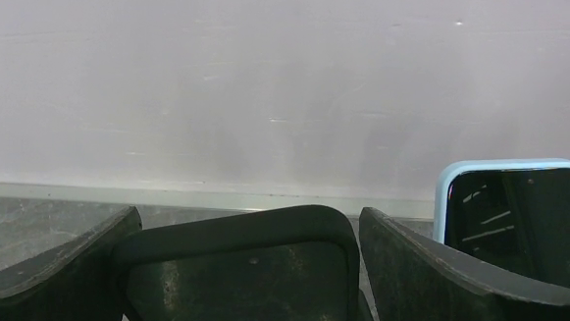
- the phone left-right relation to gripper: right
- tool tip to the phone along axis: 1.2 in
